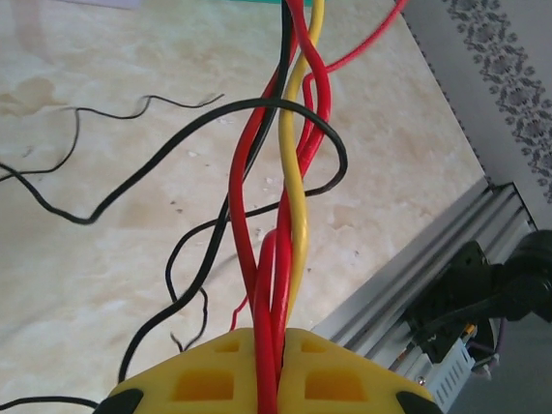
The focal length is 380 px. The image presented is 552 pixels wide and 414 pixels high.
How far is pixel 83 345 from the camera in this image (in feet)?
0.818

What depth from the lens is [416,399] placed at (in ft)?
0.203

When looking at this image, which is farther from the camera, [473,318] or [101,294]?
[473,318]

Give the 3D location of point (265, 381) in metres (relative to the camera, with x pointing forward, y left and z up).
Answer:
(0.066, 0.002, -0.030)

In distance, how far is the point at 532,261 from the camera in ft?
1.240

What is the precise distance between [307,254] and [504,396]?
1.171 feet

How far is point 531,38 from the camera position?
59.7cm

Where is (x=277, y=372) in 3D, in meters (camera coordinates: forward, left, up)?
(0.069, 0.000, -0.030)

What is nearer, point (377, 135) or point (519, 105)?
point (377, 135)

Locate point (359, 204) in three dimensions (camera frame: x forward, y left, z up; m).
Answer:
(0.444, -0.096, 0.003)

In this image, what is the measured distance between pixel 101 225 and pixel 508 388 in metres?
0.551

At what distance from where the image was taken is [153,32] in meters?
0.354

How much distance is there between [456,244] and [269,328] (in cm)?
52.7

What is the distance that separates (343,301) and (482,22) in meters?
0.542

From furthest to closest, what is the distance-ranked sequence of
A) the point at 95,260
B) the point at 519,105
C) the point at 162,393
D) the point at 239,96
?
the point at 519,105, the point at 239,96, the point at 95,260, the point at 162,393

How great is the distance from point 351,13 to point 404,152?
22.0cm

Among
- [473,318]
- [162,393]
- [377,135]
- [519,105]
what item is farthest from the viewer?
[519,105]

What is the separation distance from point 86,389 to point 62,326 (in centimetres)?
4.4

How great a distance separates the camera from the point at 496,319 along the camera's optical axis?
52.7 centimetres

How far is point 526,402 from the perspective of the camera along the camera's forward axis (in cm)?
52.1

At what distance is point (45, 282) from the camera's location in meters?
0.248

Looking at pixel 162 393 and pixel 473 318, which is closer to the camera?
pixel 162 393

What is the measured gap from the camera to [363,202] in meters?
0.449
